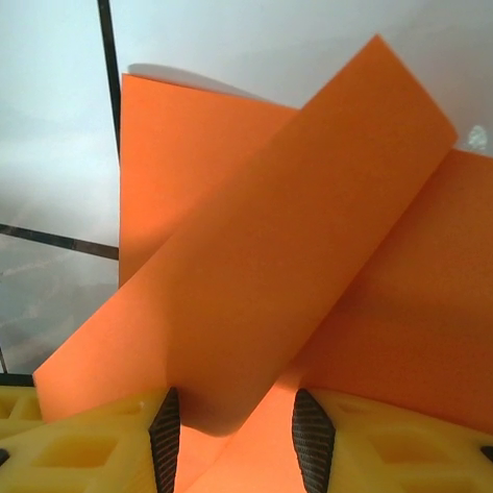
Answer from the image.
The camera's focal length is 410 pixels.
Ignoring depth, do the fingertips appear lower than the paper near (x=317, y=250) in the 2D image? Yes
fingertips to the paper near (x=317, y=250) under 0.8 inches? No
